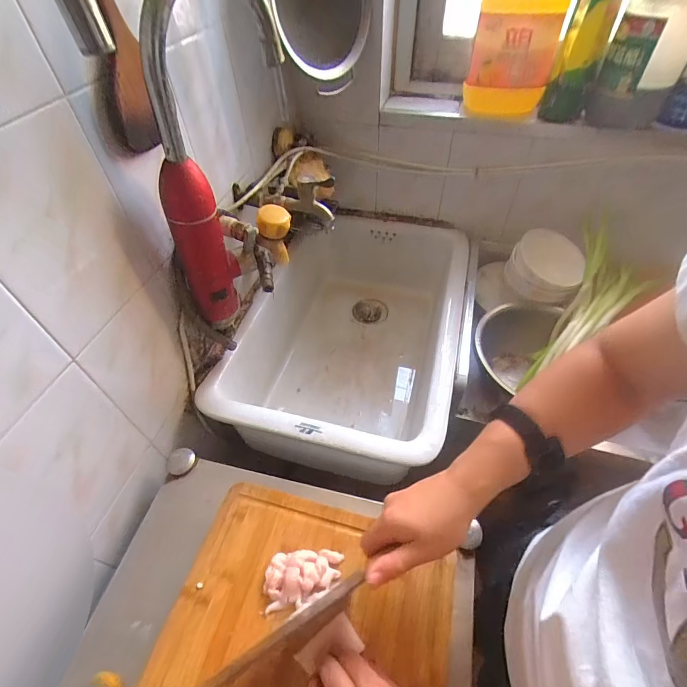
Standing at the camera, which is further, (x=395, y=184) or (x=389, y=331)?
(x=389, y=331)

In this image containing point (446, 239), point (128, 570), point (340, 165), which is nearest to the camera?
point (128, 570)

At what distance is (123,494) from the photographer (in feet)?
1.70

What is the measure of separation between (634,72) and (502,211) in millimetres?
290

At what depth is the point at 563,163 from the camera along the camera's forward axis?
0.73 metres

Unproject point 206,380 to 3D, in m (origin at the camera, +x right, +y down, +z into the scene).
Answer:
(-0.223, 0.060, 0.624)

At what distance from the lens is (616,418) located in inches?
14.05

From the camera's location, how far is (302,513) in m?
0.48

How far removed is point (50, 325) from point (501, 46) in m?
0.81

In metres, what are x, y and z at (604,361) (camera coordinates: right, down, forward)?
(0.244, 0.017, 0.356)

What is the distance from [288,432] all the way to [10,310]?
356 mm

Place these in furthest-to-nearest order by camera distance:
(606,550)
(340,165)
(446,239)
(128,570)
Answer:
(446,239) > (340,165) > (128,570) > (606,550)

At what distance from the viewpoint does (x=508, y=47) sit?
0.68 metres

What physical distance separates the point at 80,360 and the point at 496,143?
2.598ft

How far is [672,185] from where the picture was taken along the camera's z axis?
722 mm

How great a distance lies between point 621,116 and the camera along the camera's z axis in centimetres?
67.0

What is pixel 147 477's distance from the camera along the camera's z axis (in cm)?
55.8

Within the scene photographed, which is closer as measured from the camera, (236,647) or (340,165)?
(236,647)

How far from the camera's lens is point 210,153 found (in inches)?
21.82

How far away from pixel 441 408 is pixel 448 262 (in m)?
0.47

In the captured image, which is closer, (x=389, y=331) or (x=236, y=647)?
(x=236, y=647)

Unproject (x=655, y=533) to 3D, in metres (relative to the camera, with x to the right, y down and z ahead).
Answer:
(0.196, 0.119, 0.239)

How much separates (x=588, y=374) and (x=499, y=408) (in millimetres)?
348
